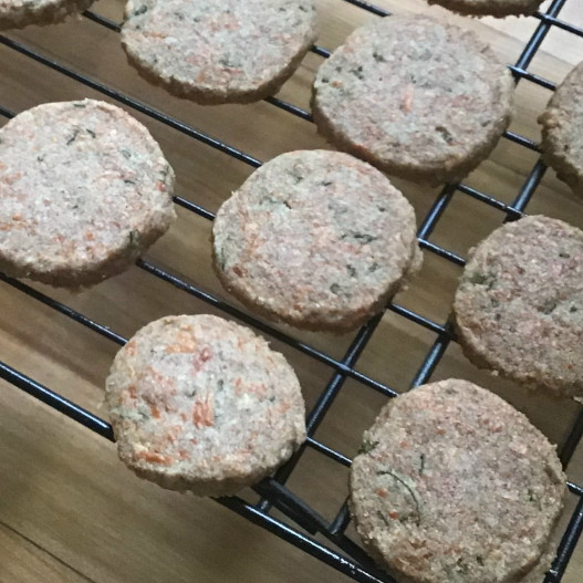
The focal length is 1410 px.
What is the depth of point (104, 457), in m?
0.356
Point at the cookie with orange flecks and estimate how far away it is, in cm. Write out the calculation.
Location: (204, 405)
Endpoints: (106, 378), (303, 434)
Size in pixels = √((303 - 106)² + (434 - 378)²) = 205 px
Physical size ≈ 4.6 cm
Depth = focal length · physical size / size in pixels = 1410 · 4.6 / 205 = 31.6 cm
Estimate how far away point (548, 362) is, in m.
0.333
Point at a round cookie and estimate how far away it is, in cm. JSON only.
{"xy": [65, 194], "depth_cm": 34.2}
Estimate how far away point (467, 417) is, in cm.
32.4
